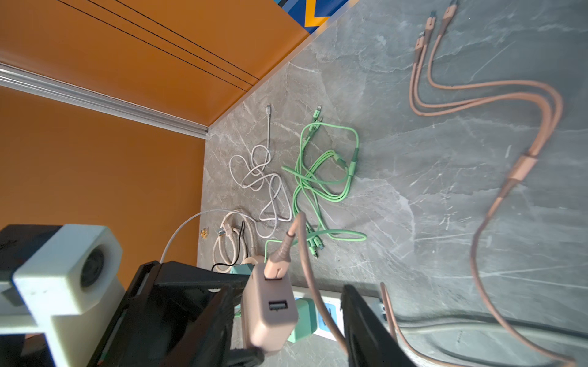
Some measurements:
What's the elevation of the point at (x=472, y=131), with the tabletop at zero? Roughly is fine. approximately 0.00 m
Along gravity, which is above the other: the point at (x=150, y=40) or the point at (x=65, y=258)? the point at (x=65, y=258)
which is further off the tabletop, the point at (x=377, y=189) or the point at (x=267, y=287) the point at (x=267, y=287)
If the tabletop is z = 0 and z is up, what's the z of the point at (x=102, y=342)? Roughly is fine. approximately 0.28 m
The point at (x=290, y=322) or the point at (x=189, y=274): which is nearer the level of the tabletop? the point at (x=290, y=322)
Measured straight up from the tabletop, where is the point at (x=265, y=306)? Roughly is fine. approximately 0.20 m
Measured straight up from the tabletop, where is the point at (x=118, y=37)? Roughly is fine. approximately 0.31 m
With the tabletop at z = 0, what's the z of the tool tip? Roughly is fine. approximately 0.22 m
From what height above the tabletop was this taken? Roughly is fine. approximately 0.29 m
